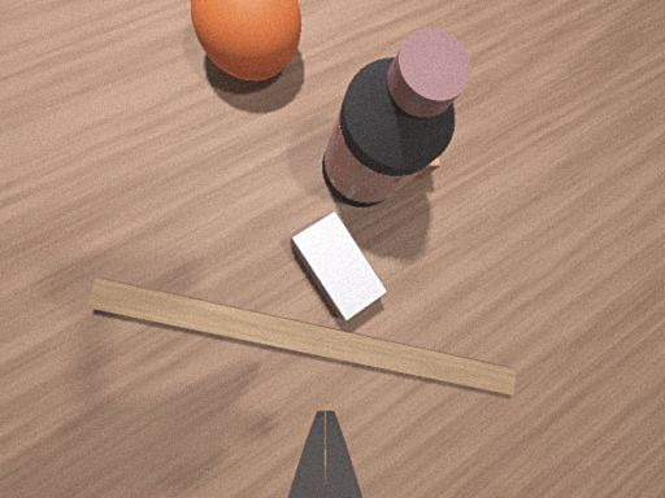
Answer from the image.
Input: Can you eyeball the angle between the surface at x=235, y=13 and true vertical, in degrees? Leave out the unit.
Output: 54
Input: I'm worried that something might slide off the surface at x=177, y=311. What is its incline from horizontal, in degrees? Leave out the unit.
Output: 0
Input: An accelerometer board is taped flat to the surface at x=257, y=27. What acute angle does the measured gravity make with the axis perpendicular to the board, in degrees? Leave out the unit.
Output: 48
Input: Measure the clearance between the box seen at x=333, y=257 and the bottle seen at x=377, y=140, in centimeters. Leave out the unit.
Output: 1.5
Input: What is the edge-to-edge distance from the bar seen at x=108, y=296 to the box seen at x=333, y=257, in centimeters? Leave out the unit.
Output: 0.8
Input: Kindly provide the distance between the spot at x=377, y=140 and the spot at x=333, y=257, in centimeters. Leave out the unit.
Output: 8.1
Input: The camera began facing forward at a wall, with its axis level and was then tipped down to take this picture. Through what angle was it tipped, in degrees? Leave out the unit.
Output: 79
